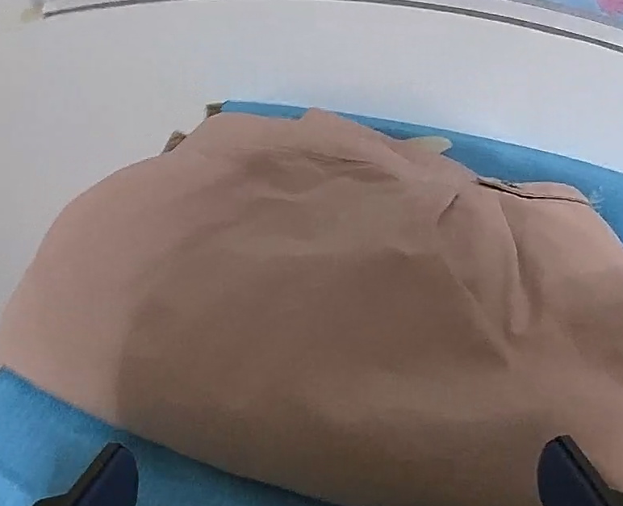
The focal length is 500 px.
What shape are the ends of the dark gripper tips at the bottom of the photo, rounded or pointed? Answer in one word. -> Rounded
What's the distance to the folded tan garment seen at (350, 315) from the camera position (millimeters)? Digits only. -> 174
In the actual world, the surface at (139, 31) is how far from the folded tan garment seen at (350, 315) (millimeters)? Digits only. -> 349
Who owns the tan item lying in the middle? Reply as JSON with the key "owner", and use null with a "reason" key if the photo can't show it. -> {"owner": null, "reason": "The photo can't show who owns it."}
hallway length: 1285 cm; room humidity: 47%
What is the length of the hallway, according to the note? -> 1285 cm
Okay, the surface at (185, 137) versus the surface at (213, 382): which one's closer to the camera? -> surface at (213, 382)
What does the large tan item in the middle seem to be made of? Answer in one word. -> Fabric
